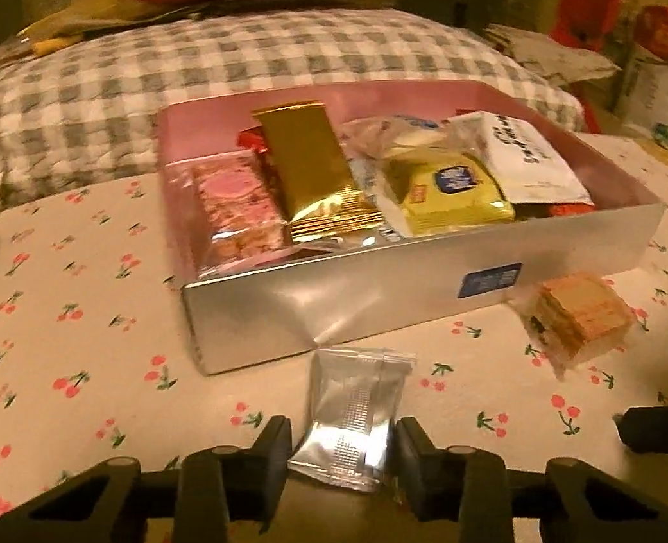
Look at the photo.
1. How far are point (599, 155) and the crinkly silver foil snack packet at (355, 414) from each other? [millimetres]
230
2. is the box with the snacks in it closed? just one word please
no
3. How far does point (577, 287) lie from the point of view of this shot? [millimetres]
196
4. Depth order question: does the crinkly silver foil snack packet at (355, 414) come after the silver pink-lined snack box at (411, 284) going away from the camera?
No.
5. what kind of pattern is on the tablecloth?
it has little red cherries with green leaves on a pale background.
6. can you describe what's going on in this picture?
a black gripper is reaching toward a small silver packet on a table covered with a patterned cloth. behind it is an open box, silver outside and pink inside, filled with wrapped snacks in gold, yellow, white and pink. a brownish wrapped block sits on the cloth to the right, and there's a checkered fabric in the background.
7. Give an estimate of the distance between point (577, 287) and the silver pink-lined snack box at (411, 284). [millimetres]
80
